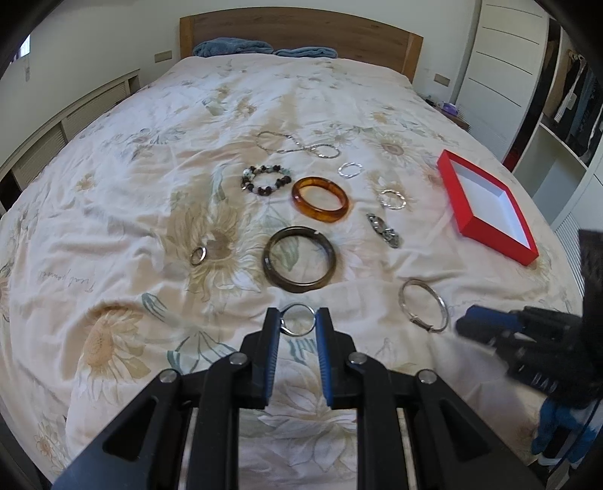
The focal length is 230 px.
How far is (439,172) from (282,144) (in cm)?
30.9

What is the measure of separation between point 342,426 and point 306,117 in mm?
548

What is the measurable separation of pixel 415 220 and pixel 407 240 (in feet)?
0.149

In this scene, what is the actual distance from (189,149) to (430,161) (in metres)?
0.465

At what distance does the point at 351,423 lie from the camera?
13.0 centimetres

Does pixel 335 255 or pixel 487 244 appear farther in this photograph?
pixel 487 244

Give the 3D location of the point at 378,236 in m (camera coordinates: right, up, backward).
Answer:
(0.097, 0.021, -0.269)

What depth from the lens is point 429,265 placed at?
0.250m

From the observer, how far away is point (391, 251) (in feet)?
0.852

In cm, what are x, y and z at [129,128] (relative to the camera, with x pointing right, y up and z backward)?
(-46.5, 34.3, -43.8)

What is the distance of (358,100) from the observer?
62.5 centimetres

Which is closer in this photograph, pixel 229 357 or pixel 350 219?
pixel 229 357

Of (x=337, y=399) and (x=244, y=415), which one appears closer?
(x=337, y=399)

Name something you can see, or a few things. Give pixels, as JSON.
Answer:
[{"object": "small ring", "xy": [298, 307]}]

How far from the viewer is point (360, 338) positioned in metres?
0.177

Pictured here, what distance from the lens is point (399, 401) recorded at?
0.063 metres

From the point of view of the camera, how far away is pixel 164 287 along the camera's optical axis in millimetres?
181

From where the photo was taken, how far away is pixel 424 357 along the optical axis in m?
0.171
